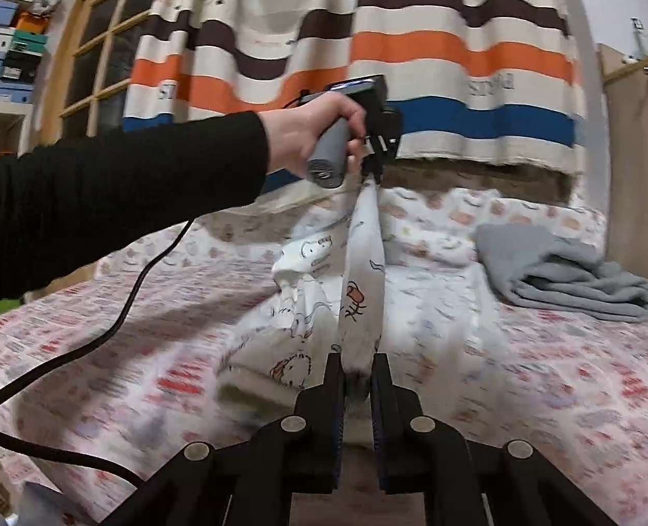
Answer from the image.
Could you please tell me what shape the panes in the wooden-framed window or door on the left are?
The panes are rectangular.

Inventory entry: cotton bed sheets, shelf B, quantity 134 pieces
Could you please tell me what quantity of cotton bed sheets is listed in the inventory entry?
The entry lists 134 pieces.

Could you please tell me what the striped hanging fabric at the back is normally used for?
Covering a window

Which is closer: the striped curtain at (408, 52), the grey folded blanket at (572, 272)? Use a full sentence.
Of the grey folded blanket at (572, 272) and the striped curtain at (408, 52), the one nearer the lens is the grey folded blanket.

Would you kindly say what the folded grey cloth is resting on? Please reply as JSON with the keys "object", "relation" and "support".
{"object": "folded grey cloth", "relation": "on", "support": "bed"}

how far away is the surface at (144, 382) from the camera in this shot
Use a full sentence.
Measured from the camera, the surface at (144, 382) is 18.5 cm away.

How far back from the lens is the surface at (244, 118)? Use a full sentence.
The surface at (244, 118) appears at a camera distance of 19.7 cm.

